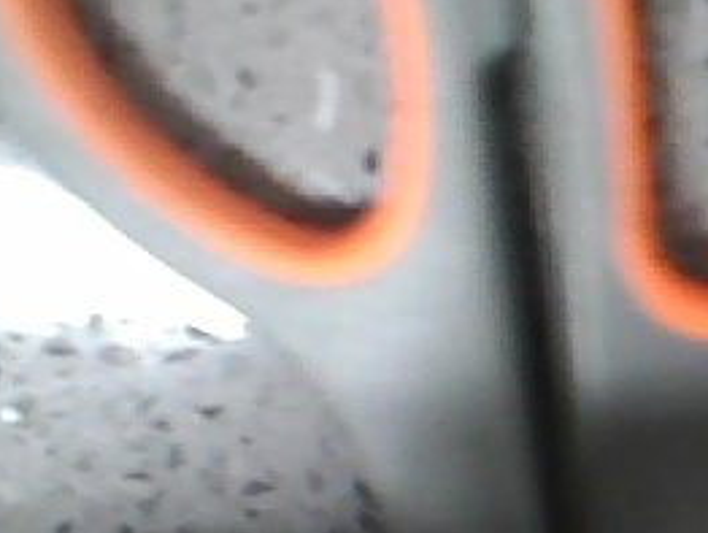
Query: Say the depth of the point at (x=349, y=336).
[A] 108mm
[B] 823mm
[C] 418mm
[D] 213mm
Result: A
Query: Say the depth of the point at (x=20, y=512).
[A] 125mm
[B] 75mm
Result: A
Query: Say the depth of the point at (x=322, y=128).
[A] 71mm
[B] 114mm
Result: B
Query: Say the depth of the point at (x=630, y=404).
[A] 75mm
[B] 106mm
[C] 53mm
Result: B
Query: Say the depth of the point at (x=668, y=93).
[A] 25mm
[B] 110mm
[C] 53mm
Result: B
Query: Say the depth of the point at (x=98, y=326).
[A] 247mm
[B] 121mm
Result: B
